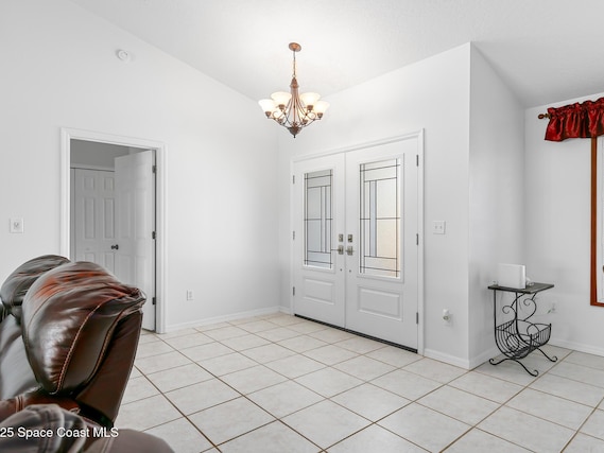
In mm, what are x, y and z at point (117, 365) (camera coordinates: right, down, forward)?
(-576, 435, 1223)

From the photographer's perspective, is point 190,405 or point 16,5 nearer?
point 190,405

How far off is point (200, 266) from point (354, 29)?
3071mm

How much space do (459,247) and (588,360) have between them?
5.32 feet

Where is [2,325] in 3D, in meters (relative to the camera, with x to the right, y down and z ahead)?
(-1.72, 0.57, 2.27)

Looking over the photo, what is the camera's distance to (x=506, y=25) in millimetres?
2929

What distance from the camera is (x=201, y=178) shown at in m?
4.68

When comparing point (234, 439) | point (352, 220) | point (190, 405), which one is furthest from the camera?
point (352, 220)

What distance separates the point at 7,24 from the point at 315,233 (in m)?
3.59

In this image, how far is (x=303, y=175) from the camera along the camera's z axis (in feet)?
16.4

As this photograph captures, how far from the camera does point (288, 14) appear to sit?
10.9 feet

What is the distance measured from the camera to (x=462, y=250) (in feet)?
10.8

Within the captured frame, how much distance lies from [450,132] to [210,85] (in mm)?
2914

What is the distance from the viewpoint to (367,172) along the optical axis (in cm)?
415

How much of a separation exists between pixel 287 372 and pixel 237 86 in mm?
3447

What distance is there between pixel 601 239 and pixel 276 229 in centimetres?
367

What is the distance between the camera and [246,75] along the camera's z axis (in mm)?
4539

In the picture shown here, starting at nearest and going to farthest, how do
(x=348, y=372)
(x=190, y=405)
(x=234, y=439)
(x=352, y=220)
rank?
(x=234, y=439)
(x=190, y=405)
(x=348, y=372)
(x=352, y=220)

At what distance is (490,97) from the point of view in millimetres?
3506

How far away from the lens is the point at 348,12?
10.3 ft

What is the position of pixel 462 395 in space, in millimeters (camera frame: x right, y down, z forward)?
(1159, 1218, 2745)

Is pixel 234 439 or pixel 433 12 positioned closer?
pixel 234 439

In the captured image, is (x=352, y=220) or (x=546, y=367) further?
(x=352, y=220)
